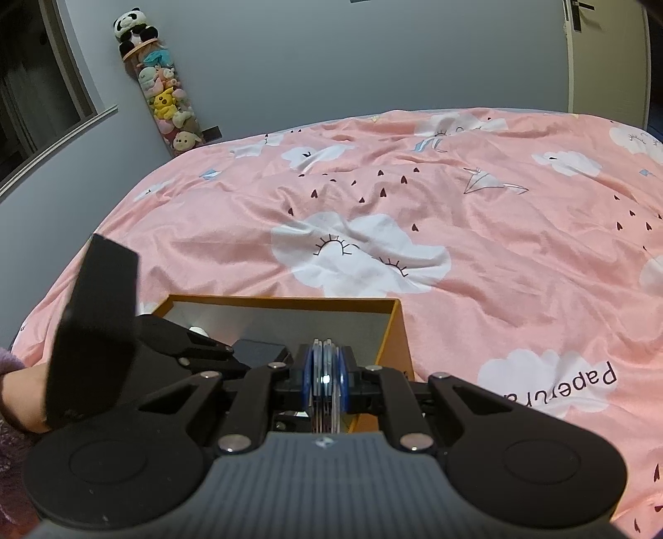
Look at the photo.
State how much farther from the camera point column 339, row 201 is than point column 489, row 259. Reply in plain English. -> Point column 339, row 201 sits deeper in the scene than point column 489, row 259, by 9.7 centimetres.
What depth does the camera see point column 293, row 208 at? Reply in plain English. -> Along the camera's viewing axis, point column 293, row 208 is 42.4 centimetres out.
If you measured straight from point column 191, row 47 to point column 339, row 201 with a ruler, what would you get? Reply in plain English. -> The distance from point column 191, row 47 to point column 339, row 201 is 184.1 centimetres.
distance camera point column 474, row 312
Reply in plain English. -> The image puts point column 474, row 312 at a depth of 31.3 centimetres.
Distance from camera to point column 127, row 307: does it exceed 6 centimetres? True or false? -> true
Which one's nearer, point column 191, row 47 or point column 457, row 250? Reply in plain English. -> In the comparison between point column 191, row 47 and point column 457, row 250, the closer to the camera is point column 457, row 250.
